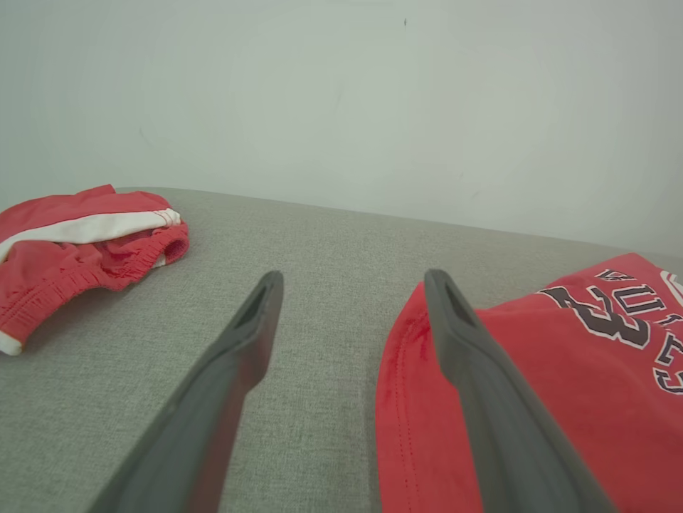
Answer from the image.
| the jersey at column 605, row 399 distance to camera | 196 mm. |
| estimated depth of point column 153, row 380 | 202 mm. |
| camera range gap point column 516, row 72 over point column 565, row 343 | 335 mm. |
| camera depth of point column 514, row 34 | 523 mm. |
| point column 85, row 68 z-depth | 545 mm. |
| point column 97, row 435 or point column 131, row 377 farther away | Point column 131, row 377. |
